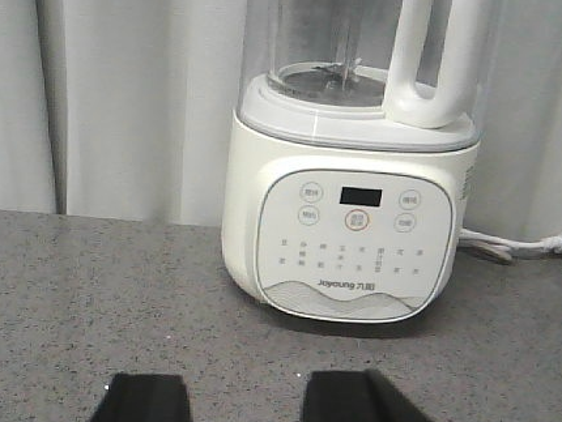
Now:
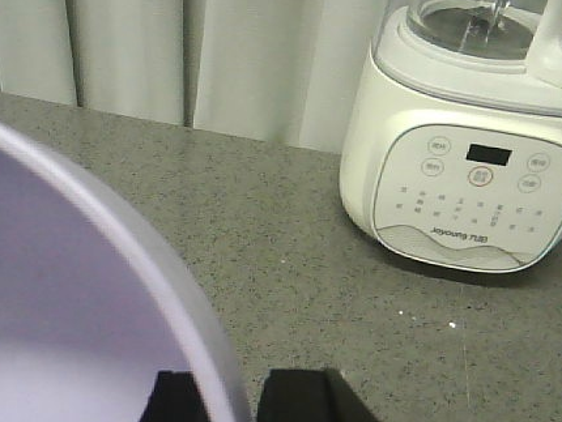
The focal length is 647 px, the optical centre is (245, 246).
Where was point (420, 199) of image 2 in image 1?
[301, 250]
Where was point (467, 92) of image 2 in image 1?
[330, 136]
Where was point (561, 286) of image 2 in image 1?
[456, 331]
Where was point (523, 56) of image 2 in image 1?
[380, 103]
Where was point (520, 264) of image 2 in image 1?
[412, 309]
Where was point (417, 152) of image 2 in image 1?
[291, 201]
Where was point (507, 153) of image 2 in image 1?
[378, 193]
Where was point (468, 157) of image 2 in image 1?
[342, 201]
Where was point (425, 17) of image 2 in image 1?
[283, 77]
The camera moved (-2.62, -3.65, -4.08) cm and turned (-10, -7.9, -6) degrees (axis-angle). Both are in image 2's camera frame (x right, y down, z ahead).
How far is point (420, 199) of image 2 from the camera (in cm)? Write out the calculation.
Match in image 1: (301, 250)
Lens distortion: small
With the camera's turn undone = (301, 250) rotated by (10, 7.9, 6) degrees = (399, 146)
Parallax in y = 146 − 199 = -53 px
Pixels from centre = 146 − 246 = -100 px
Depth = (focal length × move down − pixels from centre × move ahead) / parallax = (647 × (-3.65) − (-100) × (-4.08)) / (-53) = (-2361.55 − 408) / (-53) = -2769.55 / (-53) = 52.3 cm
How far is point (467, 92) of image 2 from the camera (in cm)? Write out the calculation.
Match in image 1: (330, 136)
Lens distortion: small
With the camera's turn undone = (330, 136) rotated by (10, 7.9, 6) degrees = (448, 25)
Parallax in y = 25 − 92 = -67 px
Pixels from centre = 25 − 246 = -221 px
Depth = (focal length × move down − pixels from centre × move ahead) / parallax = (647 × (-3.65) − (-221) × (-4.08)) / (-67) = (-2361.55 − 901.68) / (-67) = -3263.23 / (-67) = 48.7 cm
